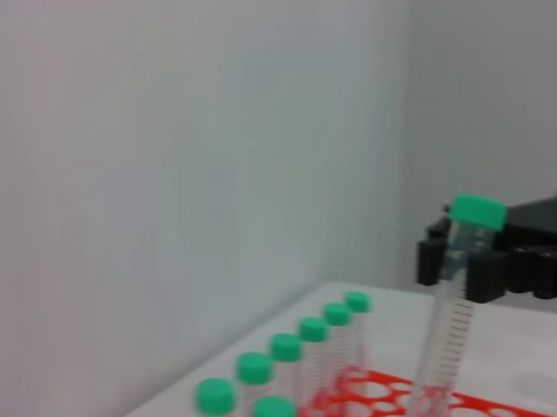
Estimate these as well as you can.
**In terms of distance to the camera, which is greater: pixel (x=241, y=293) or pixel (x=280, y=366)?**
I'd go with pixel (x=241, y=293).

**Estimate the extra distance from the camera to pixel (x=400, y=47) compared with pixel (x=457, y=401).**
Roughly 62.7 cm.

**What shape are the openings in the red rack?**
They are round.

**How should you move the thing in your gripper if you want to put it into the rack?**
Keep it upright and lower it slowly into an empty hole.

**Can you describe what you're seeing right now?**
A black gripper is holding a clear, green-capped tube over a red rack on a white surface, with a row of similar tubes beside it.

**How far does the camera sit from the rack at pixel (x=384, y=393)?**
The camera is 40.8 cm from the rack at pixel (x=384, y=393).

